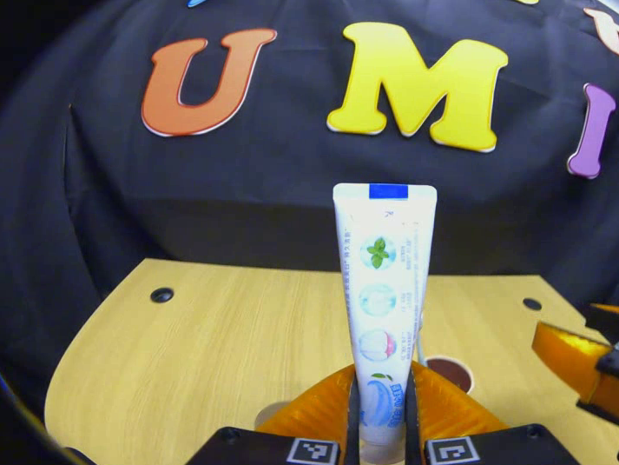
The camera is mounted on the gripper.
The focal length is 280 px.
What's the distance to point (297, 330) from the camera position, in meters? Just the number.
0.434

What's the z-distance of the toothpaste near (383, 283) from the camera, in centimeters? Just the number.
8.6

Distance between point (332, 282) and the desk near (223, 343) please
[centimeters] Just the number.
27.9

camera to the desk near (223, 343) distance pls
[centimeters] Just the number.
39.3

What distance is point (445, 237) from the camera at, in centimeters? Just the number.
54.9

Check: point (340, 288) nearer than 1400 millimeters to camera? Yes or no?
Yes.

